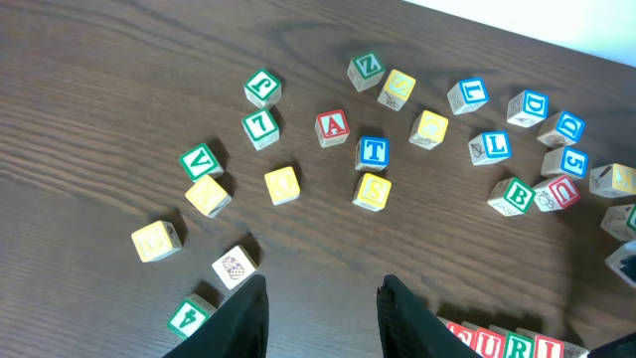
Operator: What's the grasp width for the plain yellowish cube @ <209, 197>?
Robot: 4 cm
Operator: Depth to the plain yellowish cube @ <209, 197>, please.
Robot: 32 cm
Operator: Need depth of the green cube @ <200, 162> from the camera.
Robot: 32 cm
